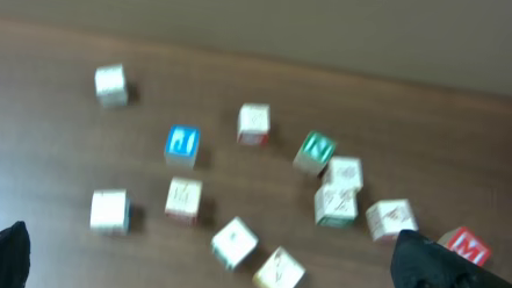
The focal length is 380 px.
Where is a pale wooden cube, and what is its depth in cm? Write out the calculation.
Pixel: (280, 273)
Endpoints: (265, 264), (292, 287)
Size in the image = √((292 - 265)² + (287 - 264)²) = 35 px
True size ≈ 2.9 cm
Distance from the camera = focal length × true size / size in the image = 380 × 2.9 / 35 = 31.5 cm
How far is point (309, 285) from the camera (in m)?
0.343
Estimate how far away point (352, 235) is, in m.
0.369
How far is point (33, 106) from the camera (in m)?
0.432
